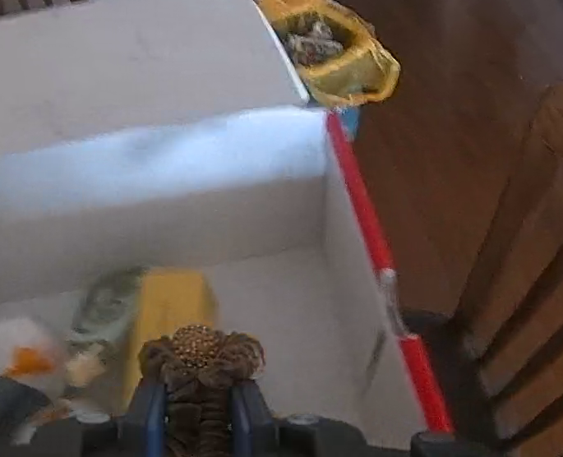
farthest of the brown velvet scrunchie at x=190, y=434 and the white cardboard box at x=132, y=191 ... the white cardboard box
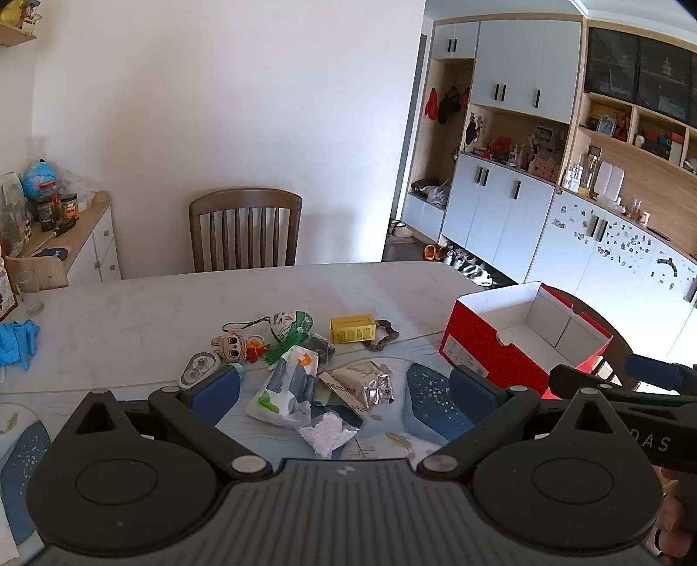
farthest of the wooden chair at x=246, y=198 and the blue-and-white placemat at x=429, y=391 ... the wooden chair
